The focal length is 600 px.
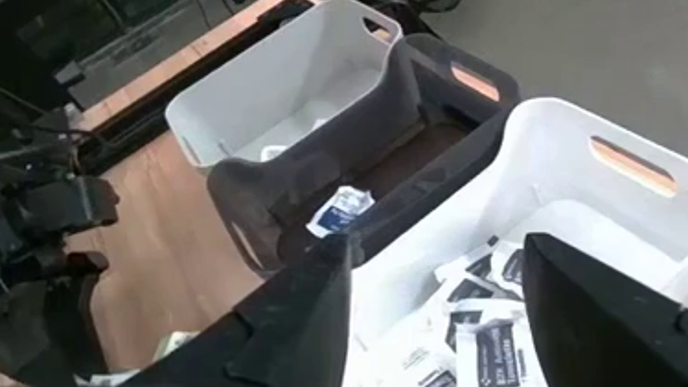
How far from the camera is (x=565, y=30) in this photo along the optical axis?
1.898 m

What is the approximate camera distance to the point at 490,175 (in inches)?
13.91

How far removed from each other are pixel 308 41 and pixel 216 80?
93 millimetres

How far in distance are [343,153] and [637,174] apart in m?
0.231

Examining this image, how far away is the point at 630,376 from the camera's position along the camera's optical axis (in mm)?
68

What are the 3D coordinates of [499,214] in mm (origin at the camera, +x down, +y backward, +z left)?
(13, -370, -98)

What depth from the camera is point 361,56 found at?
570 mm

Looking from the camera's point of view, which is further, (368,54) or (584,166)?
(368,54)

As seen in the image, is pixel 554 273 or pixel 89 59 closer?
pixel 554 273

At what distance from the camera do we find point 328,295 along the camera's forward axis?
0.083m

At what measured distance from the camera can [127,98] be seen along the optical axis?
0.791 m

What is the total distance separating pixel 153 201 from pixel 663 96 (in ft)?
4.655

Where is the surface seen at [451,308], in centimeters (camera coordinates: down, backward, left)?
(6.3, -33.0, -6.0)

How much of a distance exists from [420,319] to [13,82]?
34.85 inches

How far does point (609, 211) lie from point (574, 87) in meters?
1.477

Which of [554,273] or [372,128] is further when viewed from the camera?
[372,128]

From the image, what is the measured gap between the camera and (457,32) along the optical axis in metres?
2.156

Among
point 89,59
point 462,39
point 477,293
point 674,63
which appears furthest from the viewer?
point 89,59

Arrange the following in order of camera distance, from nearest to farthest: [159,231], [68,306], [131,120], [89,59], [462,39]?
[68,306] < [159,231] < [131,120] < [462,39] < [89,59]

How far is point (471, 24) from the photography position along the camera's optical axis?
2.145 meters

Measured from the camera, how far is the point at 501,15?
2.104m

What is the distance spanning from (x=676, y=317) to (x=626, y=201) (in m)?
0.282

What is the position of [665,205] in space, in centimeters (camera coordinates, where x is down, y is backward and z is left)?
(0.6, -29.5, -16.5)
